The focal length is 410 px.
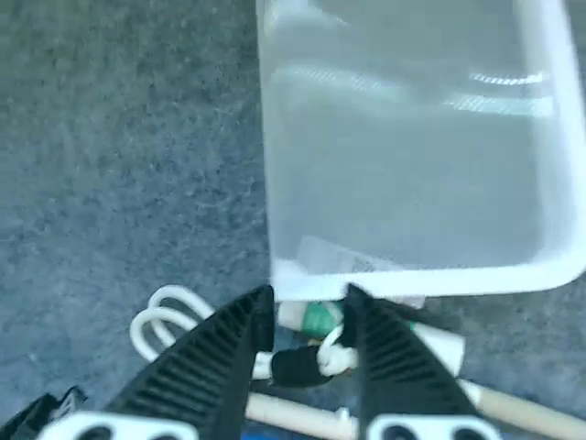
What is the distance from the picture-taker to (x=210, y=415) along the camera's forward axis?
79mm

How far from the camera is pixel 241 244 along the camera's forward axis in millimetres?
220

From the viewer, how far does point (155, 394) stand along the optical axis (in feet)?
0.272

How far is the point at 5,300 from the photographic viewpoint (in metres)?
0.268

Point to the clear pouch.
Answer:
(412, 155)

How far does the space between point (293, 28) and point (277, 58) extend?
1.7cm

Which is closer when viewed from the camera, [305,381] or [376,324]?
[376,324]

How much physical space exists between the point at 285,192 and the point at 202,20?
111mm

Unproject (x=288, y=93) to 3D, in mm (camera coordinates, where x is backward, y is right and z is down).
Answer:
(-217, -8, -66)

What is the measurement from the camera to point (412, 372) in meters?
0.091

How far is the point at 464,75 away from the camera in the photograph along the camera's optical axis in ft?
0.636

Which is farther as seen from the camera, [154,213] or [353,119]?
[154,213]

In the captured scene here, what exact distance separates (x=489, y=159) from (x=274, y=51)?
122mm

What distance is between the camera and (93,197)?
0.821ft

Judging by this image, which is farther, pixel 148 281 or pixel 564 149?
pixel 148 281

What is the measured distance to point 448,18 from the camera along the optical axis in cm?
19.6

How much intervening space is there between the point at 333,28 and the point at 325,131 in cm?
5.3

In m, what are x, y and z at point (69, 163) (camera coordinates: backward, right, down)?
(-0.257, -0.145, -0.035)

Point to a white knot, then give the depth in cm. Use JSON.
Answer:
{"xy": [338, 359], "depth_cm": 18.4}
